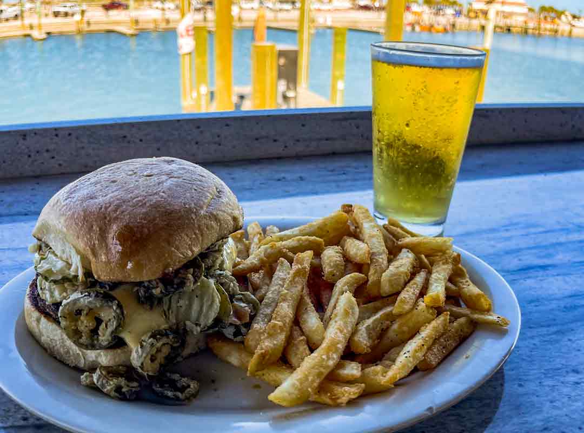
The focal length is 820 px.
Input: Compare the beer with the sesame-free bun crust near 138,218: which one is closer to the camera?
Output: Comparing how far the beer and the sesame-free bun crust near 138,218 are from the camera, the nearer is the sesame-free bun crust.
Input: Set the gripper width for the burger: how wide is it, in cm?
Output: The real width of the burger is roughly 12.7 cm.
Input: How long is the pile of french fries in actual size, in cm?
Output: Lengthwise, the pile of french fries comes in at around 16.1 cm.
